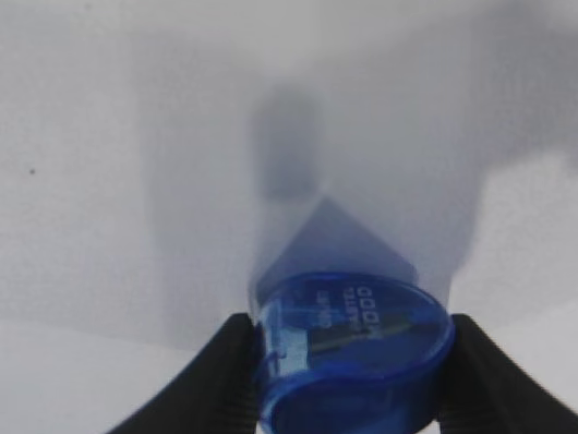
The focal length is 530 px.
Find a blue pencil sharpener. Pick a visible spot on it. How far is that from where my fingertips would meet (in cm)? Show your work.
Where the fingertips would meet: at (345, 328), depth ≈ 12.1 cm
Blue pencil sharpener: at (354, 346), depth ≈ 10.0 cm
Ahead = object depth − fingertip depth = 10.0 − 12.1 = -2.1 cm
Right of the fingertips ≈ 0.2 cm
Down from the fingertips ≈ -0.1 cm
Straight-line distance = √(ahead² + right² + down²) = √((-2.1)² + 0.2² + (-0.1)²) = 2.1 cm
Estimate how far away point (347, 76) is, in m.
0.10
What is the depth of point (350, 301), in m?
0.11
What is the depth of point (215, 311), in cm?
12.5
